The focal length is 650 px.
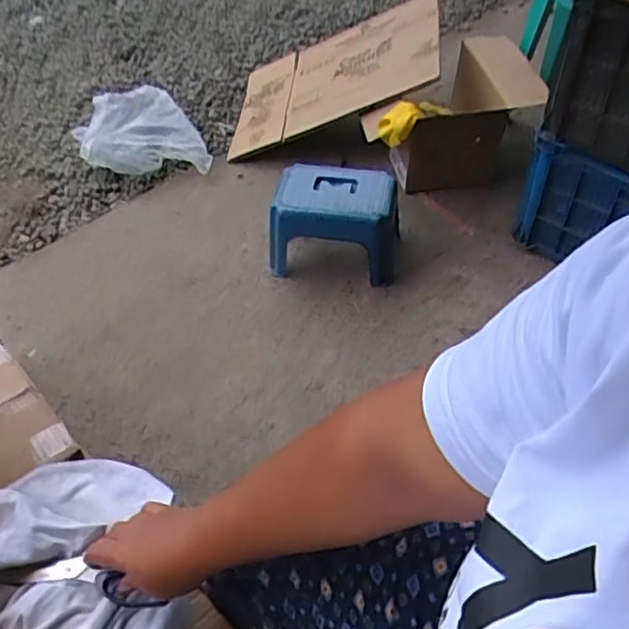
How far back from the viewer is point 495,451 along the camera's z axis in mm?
298

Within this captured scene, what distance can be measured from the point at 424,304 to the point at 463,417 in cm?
114.8

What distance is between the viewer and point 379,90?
5.278 feet

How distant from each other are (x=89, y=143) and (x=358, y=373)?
1003 mm

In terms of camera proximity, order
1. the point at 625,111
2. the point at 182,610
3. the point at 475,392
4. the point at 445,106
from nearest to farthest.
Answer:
the point at 475,392, the point at 182,610, the point at 625,111, the point at 445,106

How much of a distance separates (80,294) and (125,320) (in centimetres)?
13.1

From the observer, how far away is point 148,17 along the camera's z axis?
236.8cm

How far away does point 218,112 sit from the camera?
6.417 feet

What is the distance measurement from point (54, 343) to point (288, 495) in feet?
3.700

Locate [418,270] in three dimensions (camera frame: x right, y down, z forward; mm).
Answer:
(247, -105, 1546)

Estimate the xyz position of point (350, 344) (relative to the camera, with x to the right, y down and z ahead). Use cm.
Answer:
(7.5, 6.4, 137.6)

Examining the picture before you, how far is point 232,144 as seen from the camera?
186.2cm

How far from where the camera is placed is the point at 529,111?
163.0 centimetres

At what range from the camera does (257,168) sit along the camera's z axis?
5.754ft

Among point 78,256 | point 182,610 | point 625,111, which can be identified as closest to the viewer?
point 182,610

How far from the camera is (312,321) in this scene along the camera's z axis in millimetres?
1427

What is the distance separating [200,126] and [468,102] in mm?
807

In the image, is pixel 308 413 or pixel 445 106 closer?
pixel 308 413

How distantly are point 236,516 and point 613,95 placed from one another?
42.14 inches

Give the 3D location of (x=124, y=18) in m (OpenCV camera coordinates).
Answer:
(-0.695, -1.083, 2.377)

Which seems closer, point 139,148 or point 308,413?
point 308,413

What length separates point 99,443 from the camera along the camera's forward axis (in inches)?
48.15

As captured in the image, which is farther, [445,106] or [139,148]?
[445,106]
